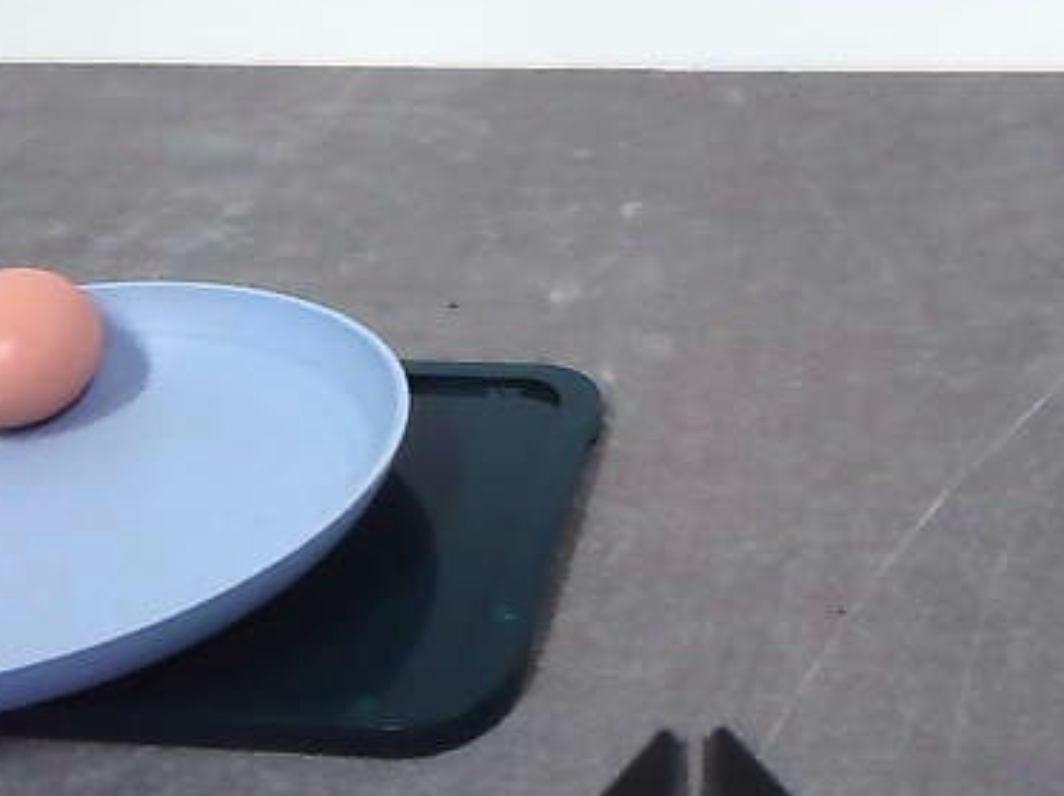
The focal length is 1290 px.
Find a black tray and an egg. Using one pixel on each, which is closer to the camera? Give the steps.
Black tray: at (395, 654), depth ~ 30.5 cm
Egg: at (15, 340), depth ~ 36.6 cm
Compare the depths: 30.5 < 36.6
Closer: black tray
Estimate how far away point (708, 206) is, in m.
0.545
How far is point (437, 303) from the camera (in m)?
0.471
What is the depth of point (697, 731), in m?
0.291
